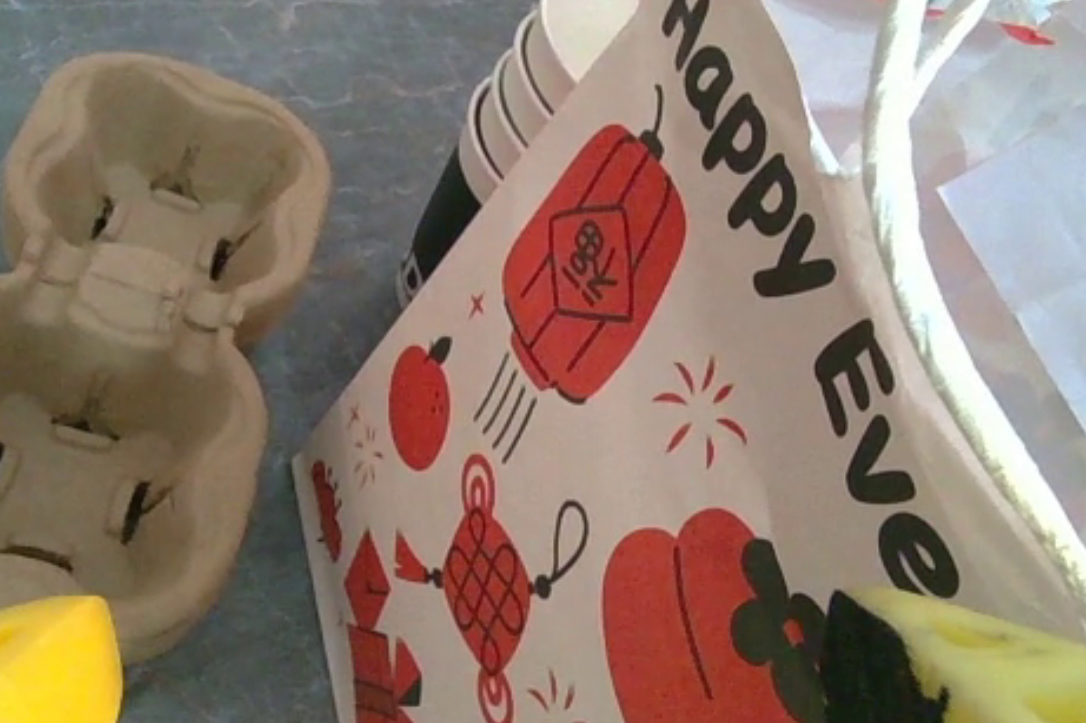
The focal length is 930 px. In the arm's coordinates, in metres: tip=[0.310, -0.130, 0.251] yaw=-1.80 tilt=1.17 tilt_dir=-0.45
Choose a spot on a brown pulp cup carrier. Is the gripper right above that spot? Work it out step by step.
Brown pulp cup carrier: at (57, 436)
Spot straight below the gripper: below the image
Error right in the image ≈ -0.044 m
Error up in the image ≈ 0.118 m
Image right, in the arm's axes = (cos(yaw), sin(yaw)) = (cos(-1.80), sin(-1.80)) = (-0.227, -0.974)
Image up, in the arm's axes = (-sin(yaw), cos(yaw)) = (0.974, -0.227)
Move = error right * image right + error up * image up = -0.044 * (-0.227, -0.974) + 0.118 * (0.974, -0.227) = (0.125, 0.016) m
New position = tip + move = (0.310, -0.130) + (0.125, 0.016) = (0.435, -0.114) m
Distance to move = sqrt(0.125^2 + 0.016^2) = 0.126 m
Lined up (within 0.02 m)? 0.126 >= 0.02, so no
